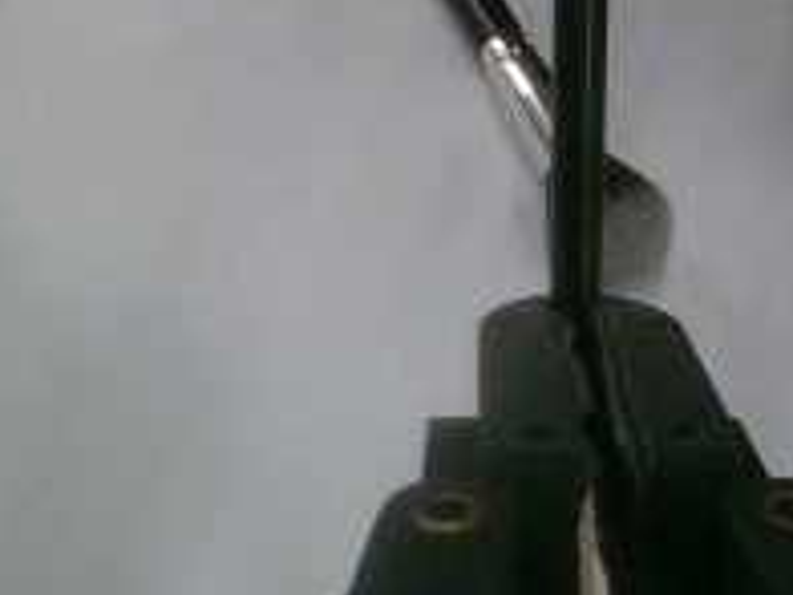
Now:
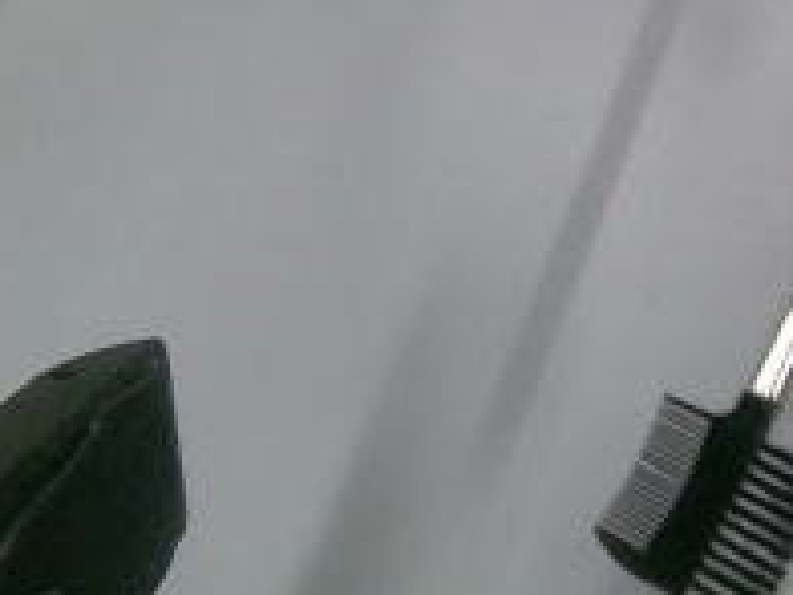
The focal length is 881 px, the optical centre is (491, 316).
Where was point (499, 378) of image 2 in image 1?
out of view
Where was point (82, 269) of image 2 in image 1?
out of view
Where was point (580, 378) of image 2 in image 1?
out of view
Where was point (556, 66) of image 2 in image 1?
[254, 389]
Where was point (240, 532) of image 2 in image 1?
out of view
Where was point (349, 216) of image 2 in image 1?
[34, 553]
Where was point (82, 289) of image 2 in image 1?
out of view
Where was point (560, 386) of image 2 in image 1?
out of view
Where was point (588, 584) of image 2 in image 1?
out of view
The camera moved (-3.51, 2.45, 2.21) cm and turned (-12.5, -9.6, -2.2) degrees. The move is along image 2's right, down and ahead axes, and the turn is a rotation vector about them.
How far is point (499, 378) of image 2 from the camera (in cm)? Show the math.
Match in image 1: out of view, so can't triangulate
Depth ≈ 17.1 cm
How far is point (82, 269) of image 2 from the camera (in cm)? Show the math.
Match in image 1: out of view, so can't triangulate
Depth ≈ 16.9 cm
